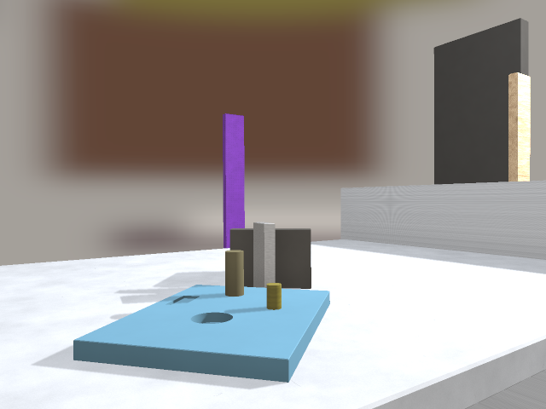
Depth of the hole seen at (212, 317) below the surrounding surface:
0.9cm
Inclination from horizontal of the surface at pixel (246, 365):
90°
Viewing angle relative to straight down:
89°
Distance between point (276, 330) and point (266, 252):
19.3cm
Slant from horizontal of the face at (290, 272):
90°
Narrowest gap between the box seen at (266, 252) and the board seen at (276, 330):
2.4cm
